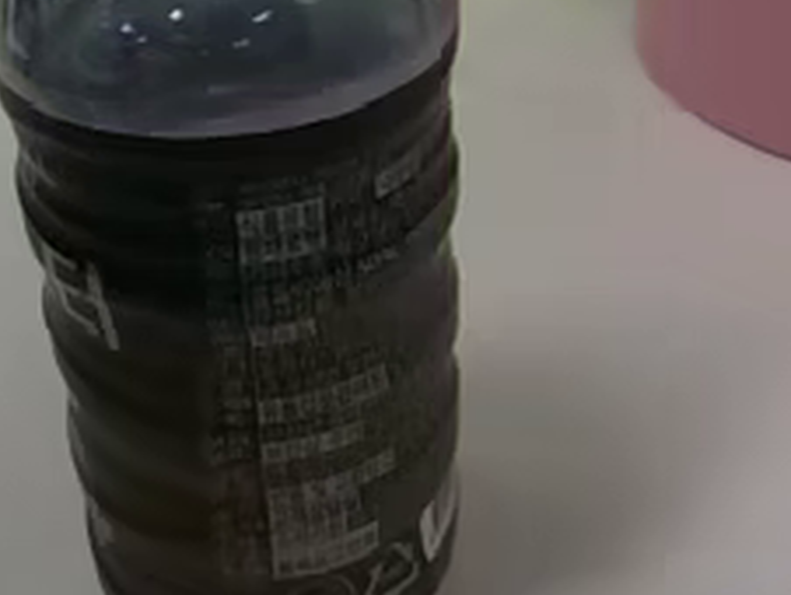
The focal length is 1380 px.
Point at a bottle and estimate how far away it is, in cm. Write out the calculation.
Pixel: (236, 141)
Opposite edges: (8, 117), (453, 117)
Apparent size = 453 - 8 = 445 px
Physical size ≈ 6.3 cm
Depth = focal length · physical size / apparent size = 1380 · 6.3 / 445 = 19.5 cm
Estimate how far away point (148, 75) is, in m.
0.18
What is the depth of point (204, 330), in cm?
19.4
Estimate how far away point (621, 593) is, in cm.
25.9
